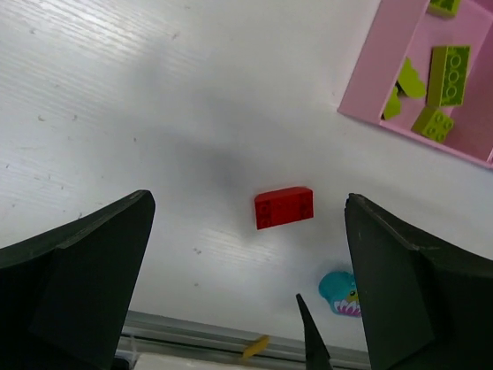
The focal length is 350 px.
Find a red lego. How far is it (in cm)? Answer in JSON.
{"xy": [287, 205], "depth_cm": 35.7}
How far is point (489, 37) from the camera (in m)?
0.39
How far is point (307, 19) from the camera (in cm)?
33.0
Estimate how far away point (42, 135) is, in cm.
29.1
